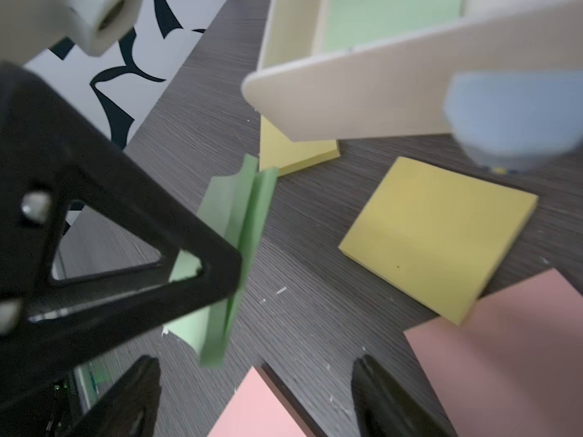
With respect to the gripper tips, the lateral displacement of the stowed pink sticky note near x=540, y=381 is 5.0 in right.
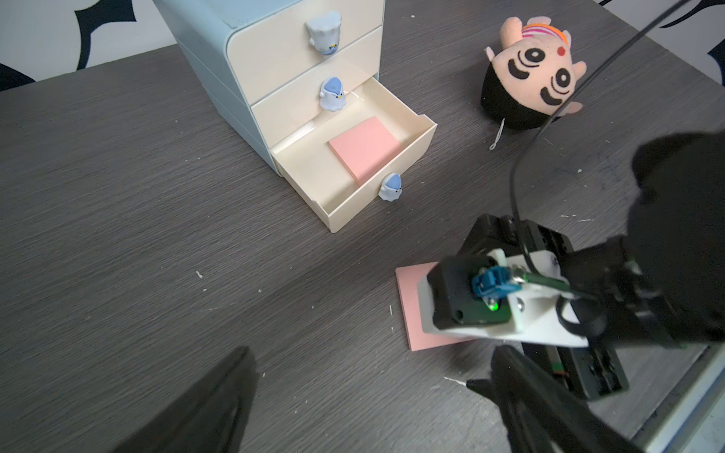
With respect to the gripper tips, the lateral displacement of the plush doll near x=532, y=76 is 7.8 in right.
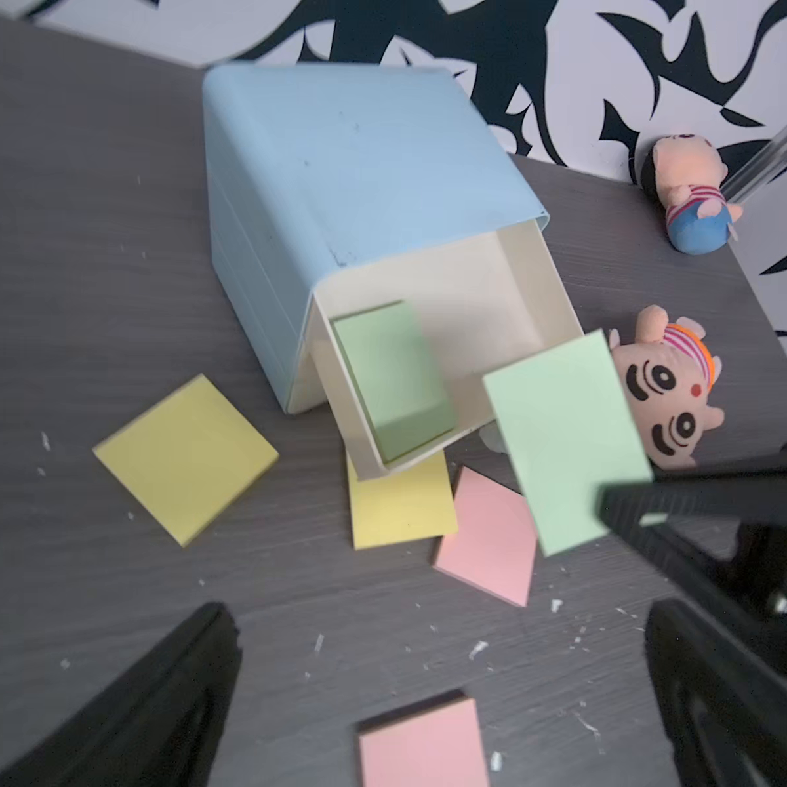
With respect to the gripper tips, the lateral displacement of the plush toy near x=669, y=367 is 8.2 in right.
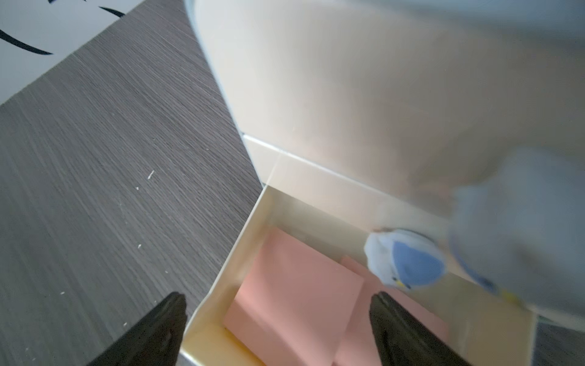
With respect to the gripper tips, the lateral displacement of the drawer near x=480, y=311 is 5.5 in right.
